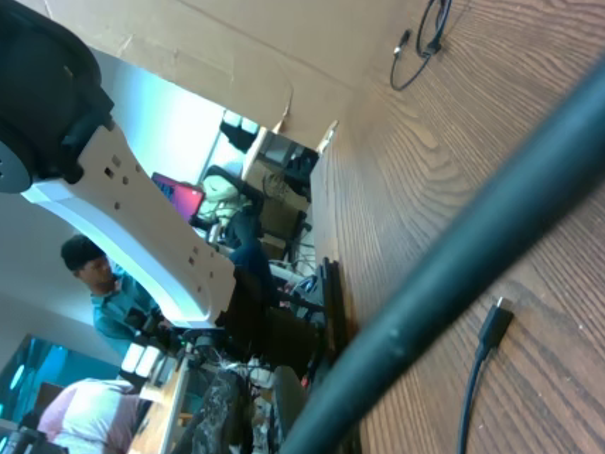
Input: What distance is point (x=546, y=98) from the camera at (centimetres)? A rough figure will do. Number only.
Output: 35
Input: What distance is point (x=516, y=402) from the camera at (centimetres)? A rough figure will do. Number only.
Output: 26
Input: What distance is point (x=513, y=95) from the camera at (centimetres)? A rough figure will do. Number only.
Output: 39
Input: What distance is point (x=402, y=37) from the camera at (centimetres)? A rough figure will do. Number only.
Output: 72
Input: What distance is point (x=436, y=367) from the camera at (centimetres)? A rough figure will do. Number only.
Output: 34
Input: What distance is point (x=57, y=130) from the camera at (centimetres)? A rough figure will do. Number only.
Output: 26
